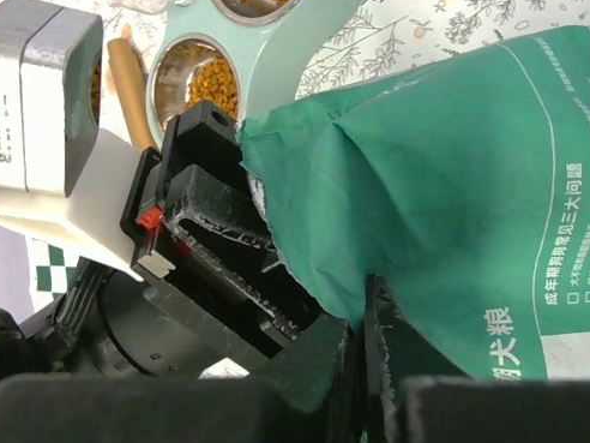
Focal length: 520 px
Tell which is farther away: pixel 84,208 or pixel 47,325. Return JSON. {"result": "pixel 47,325"}
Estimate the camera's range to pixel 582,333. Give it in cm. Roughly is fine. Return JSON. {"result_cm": 16}
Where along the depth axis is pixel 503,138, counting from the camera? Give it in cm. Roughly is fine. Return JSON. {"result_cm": 16}
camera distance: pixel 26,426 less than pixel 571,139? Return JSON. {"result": true}
